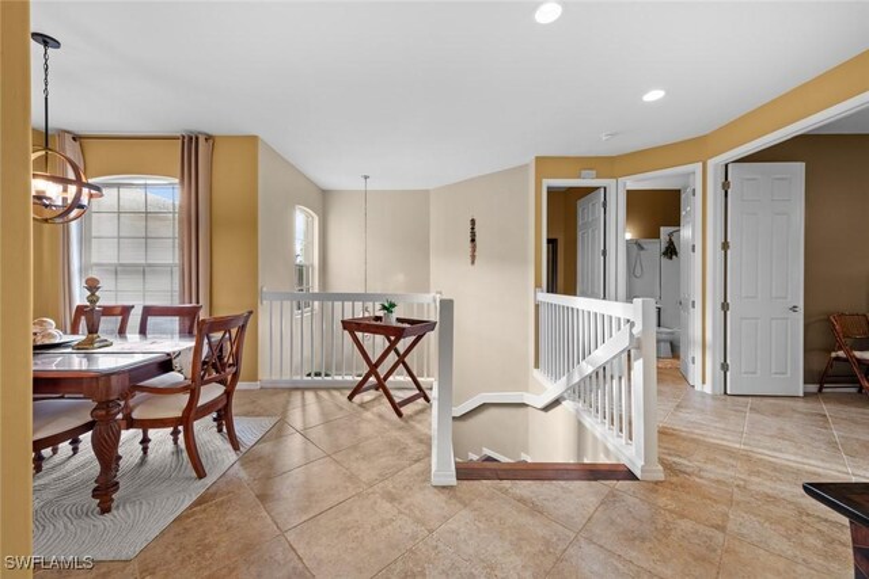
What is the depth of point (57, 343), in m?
2.25
